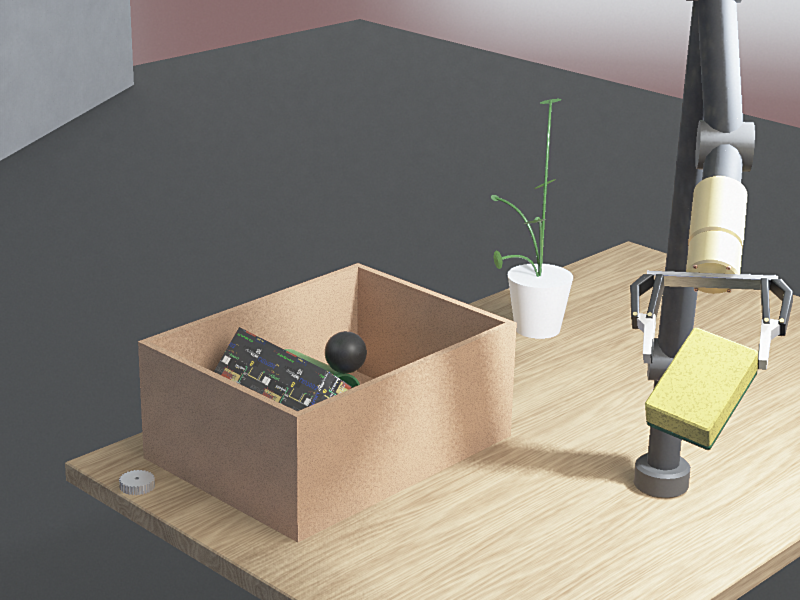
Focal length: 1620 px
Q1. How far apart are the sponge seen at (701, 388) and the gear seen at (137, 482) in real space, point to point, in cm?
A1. The estimated distance from the gear seen at (137, 482) to the sponge seen at (701, 388) is 81 centimetres.

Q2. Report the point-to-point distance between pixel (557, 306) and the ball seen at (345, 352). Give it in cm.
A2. Taking depth into account, pixel (557, 306) and the ball seen at (345, 352) are 50 centimetres apart.

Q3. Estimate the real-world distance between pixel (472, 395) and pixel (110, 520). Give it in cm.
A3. Between pixel (472, 395) and pixel (110, 520), the distance is 179 centimetres.

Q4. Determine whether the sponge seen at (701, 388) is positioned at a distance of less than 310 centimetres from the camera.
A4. yes

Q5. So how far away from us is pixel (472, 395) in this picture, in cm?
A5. The distance from the camera to pixel (472, 395) is 214 centimetres.

